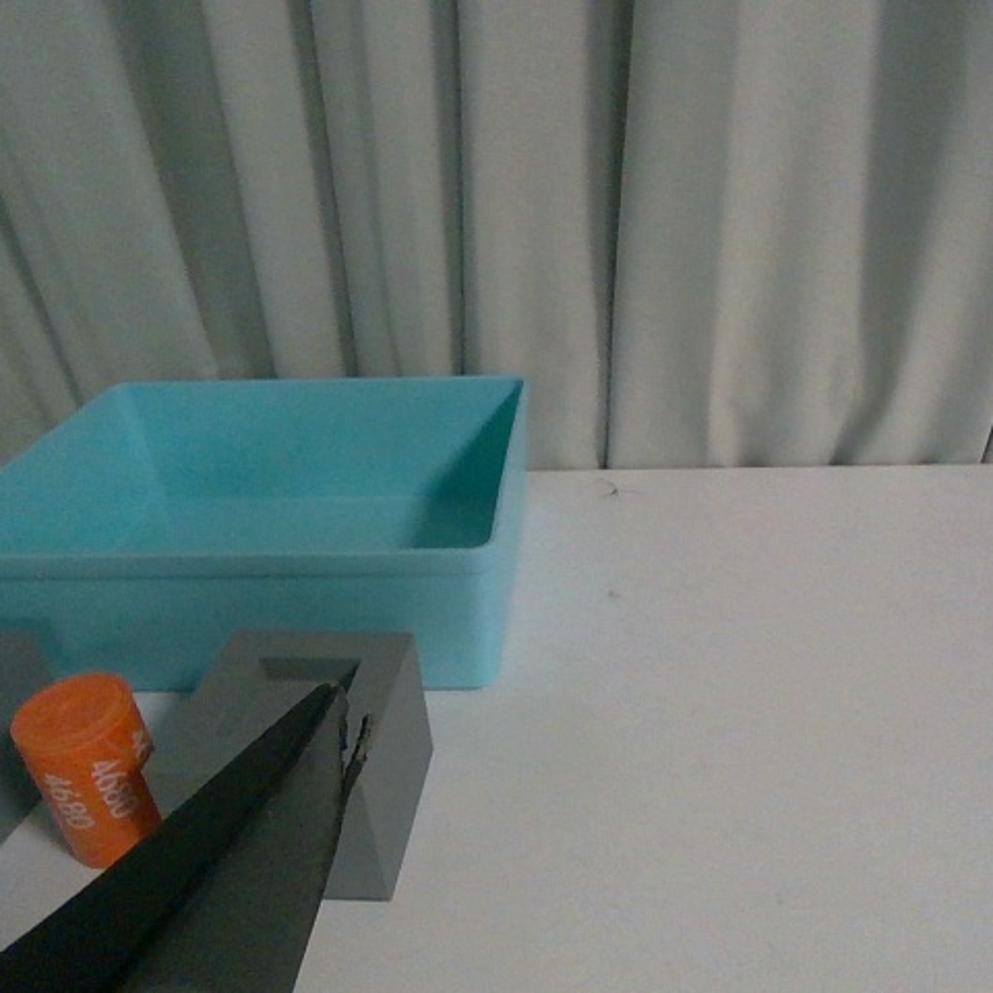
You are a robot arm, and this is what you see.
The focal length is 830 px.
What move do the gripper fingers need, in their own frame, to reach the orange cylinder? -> Go 8.5 inches to the left, 7.8 inches down and 6.6 inches forward.
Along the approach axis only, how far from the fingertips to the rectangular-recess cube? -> 6.9 inches forward.
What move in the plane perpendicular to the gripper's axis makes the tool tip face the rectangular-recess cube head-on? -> Move 3.7 inches to the left and 7.8 inches down.
